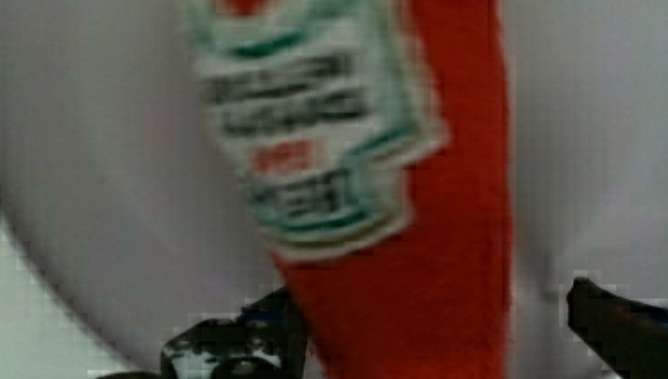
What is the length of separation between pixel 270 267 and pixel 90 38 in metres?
0.087

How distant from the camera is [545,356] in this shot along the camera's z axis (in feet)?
0.567

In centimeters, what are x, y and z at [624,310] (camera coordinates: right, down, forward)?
(7.5, 3.1, 14.4)

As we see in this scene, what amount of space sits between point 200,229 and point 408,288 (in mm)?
66

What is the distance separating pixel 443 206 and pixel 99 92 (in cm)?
10.7

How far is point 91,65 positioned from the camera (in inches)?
6.52

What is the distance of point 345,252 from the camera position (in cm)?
15.0

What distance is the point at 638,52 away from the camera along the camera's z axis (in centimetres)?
16.9

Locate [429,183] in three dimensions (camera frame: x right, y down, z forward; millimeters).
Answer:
(26, -2, 148)

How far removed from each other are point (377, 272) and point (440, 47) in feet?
0.204

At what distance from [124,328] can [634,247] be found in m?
0.159

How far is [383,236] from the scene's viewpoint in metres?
0.150

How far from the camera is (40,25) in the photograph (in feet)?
0.538

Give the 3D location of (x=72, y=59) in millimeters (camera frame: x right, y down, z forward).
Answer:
(-78, -39, 165)

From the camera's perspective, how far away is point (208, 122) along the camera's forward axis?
0.551 ft

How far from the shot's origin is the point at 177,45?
0.543 feet

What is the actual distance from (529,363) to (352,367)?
0.190 ft

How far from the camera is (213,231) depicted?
6.74 inches
